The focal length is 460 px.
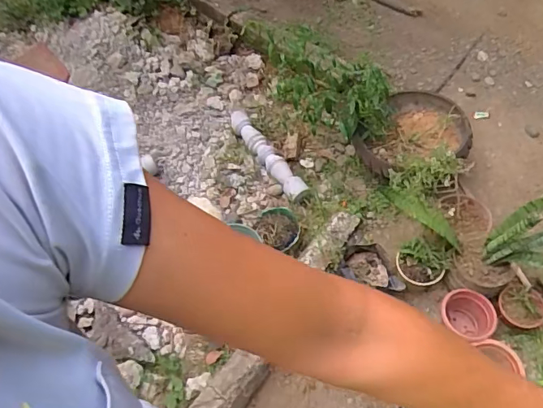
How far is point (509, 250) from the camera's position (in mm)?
1229

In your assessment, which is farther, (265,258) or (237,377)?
(237,377)

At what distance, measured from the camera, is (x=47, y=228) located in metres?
0.19

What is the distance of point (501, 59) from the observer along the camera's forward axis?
2.03 metres

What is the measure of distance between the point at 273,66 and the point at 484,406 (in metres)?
1.69

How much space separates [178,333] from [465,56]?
5.524ft

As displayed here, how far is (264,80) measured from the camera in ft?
6.21

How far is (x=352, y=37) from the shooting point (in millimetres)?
2092

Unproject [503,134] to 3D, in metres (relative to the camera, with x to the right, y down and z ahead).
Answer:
(0.926, -0.277, 1.784)

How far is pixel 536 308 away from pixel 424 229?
1.268 ft

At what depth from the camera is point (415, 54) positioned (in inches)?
80.39

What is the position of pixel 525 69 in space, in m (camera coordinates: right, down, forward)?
(1.138, -0.602, 2.001)

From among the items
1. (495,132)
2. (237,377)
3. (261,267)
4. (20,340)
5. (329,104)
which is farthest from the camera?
(495,132)

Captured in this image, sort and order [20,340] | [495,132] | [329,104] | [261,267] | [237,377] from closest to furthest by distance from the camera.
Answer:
[20,340] → [261,267] → [237,377] → [329,104] → [495,132]

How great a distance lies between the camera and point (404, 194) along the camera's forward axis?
4.161 feet

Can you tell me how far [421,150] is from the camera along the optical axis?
1.56 metres

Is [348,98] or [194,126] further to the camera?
[194,126]

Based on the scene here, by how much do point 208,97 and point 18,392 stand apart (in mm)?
1766

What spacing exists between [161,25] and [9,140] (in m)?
2.04

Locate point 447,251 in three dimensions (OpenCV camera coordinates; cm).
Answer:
(52.9, 14.3, 134.9)

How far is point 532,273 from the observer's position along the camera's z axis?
1.41m

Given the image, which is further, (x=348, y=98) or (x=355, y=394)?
(x=348, y=98)

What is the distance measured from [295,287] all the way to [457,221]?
4.155ft
